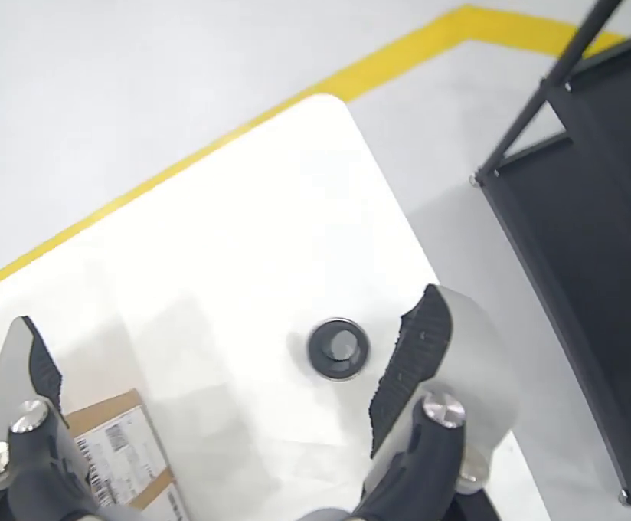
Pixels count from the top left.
**Question:** Roughly how far is point (164, 334) from the table at (259, 227) in the actual scene?
**Answer:** 6.2 inches

**Question:** Checking: how far is the table at (259, 227) from my camera right now?
**Answer:** 15.3 inches

**Question:** How far into the scene is point (25, 453), counting from the camera?
**Answer:** 2.4 inches

**Question:** In terms of distance to the camera, which is greater: point (164, 334) or point (538, 249)?
**Answer:** point (538, 249)

**Question:** Please estimate how far point (37, 129) lies from point (214, 491).
**Answer:** 56.4 inches

**Question:** Depth estimate for point (512, 410), please.
**Answer:** 3.2 inches

**Question:** Relative to the camera, is point (461, 76) nearer than point (214, 491)? Answer yes or no.
**Answer:** no

**Question:** how far away is point (37, 129) from the camera in this shot
**Answer:** 46.6 inches

